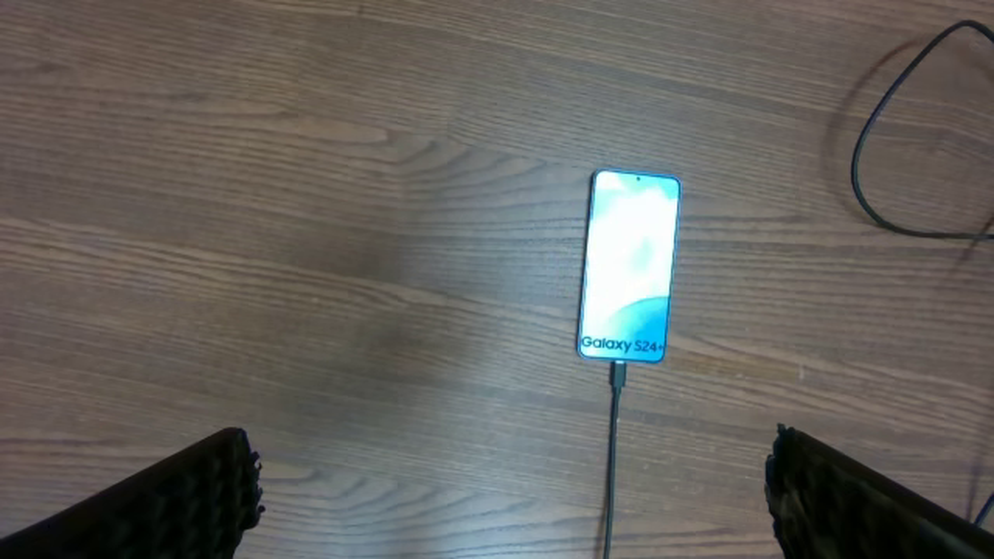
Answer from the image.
What is the maximum extent of the phone near (632, 224), in cm? -> About 15.6 centimeters
What's the actual width across the phone near (632, 224), in cm? -> About 7.2 centimeters
